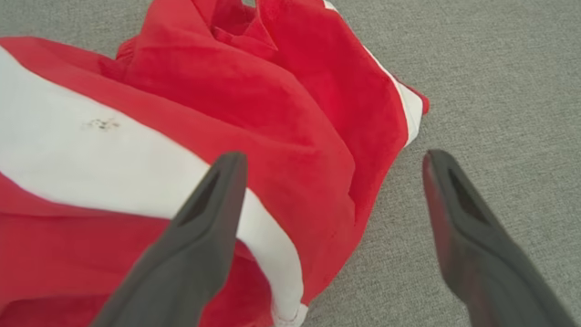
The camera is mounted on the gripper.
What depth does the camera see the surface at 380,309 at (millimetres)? ~198 millimetres.
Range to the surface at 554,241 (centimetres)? ~22.7 centimetres.
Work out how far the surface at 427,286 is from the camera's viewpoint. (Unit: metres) ~0.205 metres.
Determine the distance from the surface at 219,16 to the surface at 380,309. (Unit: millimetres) ~170 millimetres.
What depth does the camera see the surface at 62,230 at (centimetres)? ~14.4 centimetres.
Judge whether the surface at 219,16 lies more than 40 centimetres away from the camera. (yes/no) No.
